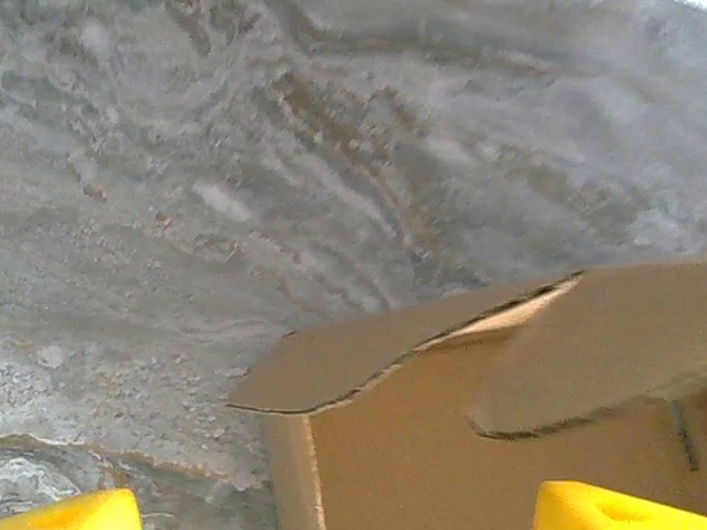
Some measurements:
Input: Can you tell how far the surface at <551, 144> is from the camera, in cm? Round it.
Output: About 44cm
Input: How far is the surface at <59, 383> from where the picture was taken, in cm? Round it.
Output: About 26cm
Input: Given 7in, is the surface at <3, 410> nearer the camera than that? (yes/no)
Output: No
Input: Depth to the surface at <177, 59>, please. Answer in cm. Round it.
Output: About 34cm
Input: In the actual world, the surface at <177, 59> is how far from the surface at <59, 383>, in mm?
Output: About 186mm
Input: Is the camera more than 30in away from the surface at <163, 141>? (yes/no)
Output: No
